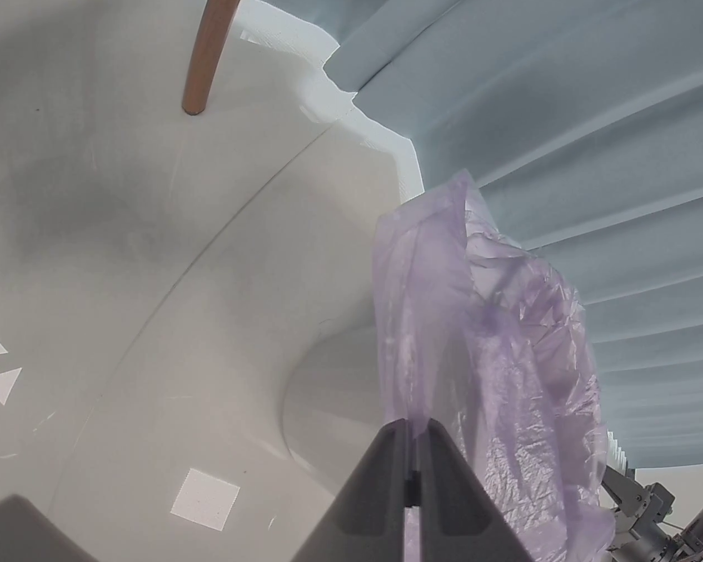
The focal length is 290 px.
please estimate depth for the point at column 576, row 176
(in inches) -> 14.2
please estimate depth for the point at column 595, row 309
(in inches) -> 21.6
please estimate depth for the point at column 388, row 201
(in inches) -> 17.7
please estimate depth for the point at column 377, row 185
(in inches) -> 17.3
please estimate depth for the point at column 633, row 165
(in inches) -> 11.2
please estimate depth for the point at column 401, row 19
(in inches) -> 10.6
